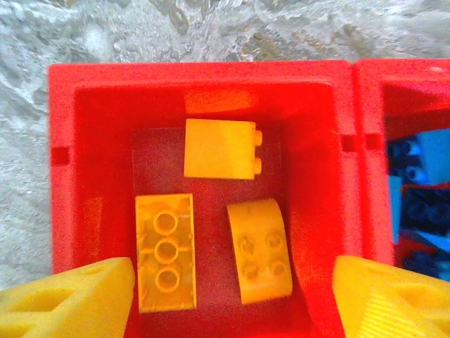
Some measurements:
- Toward the yellow-orange lego @ (260, 244), does the yellow lego @ (219, 147) need to move up or down in the image?
- down
- Does the gripper undershoot the yellow lego @ (219, 147) with its fingertips when it advances 1.4 inches in its pointing direction? True or false?
- true
- If the goal is to move the gripper away from the yellow-orange lego @ (260, 244), is the correct sideways direction left or right?
- left
